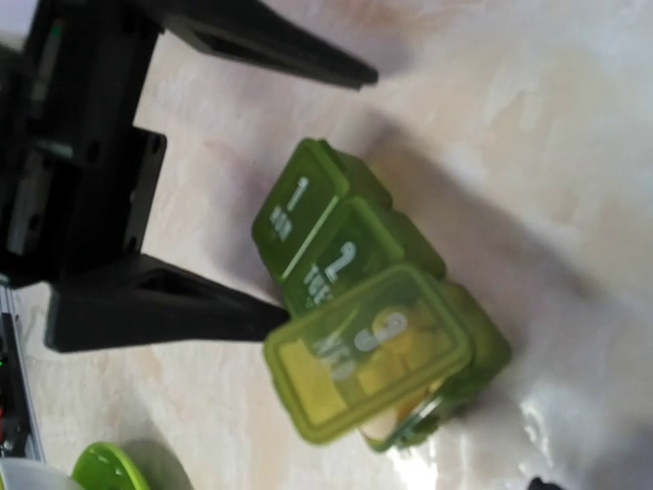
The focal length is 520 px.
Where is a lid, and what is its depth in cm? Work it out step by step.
Location: (389, 339)
Endpoints: (280, 398), (447, 307)
Size in pixels = √((447 − 280)² + (398 − 307)²) = 190 px
True size ≈ 4.0 cm
Distance = focal length × true size / size in pixels = 520 × 4.0 / 190 = 10.9 cm
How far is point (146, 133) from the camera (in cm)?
18.0
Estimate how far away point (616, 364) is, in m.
0.103
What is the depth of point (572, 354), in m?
0.111
